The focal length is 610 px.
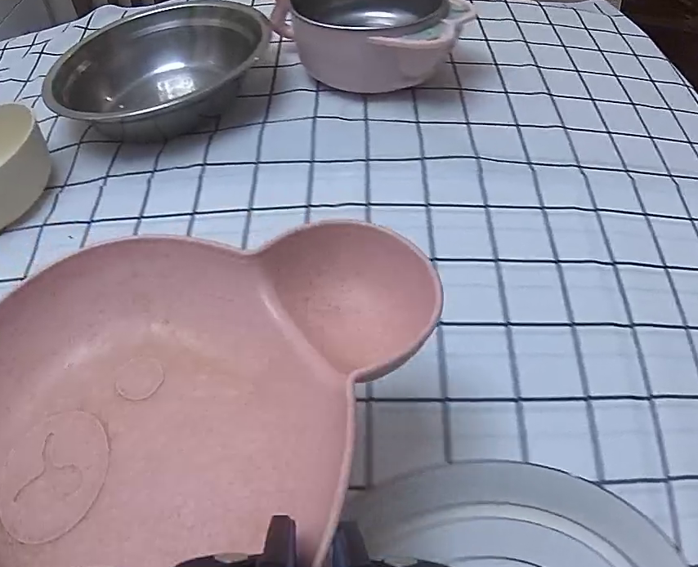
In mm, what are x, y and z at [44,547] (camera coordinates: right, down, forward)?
(-92, 77, 154)

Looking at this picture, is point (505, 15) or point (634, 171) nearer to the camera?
point (634, 171)

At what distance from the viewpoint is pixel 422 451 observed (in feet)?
0.910

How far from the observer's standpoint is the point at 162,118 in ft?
1.336

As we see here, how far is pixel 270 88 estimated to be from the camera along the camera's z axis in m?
0.480

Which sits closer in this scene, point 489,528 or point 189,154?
point 489,528

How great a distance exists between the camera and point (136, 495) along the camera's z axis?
6.44 inches

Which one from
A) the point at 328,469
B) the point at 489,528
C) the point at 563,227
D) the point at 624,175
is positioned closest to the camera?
the point at 328,469

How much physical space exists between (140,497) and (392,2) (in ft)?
1.480

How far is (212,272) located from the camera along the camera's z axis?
0.195 m

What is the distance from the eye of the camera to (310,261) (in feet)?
0.638

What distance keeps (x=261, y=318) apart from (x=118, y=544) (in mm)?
82

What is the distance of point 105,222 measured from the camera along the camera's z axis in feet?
1.280

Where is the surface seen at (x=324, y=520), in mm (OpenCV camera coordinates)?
(-6, 55, 134)

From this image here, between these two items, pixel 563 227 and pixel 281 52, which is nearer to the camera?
pixel 563 227

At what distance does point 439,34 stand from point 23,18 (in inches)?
41.40

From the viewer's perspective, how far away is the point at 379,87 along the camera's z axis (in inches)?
17.52

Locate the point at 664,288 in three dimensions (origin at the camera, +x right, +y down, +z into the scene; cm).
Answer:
(19.2, -0.3, 33.7)

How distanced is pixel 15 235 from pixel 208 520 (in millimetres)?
322

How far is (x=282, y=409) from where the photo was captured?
6.77 inches

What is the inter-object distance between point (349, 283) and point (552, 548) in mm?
141

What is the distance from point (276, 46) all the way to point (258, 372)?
16.74 inches

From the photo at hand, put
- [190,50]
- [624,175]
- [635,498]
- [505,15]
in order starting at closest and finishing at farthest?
[635,498] → [624,175] → [190,50] → [505,15]
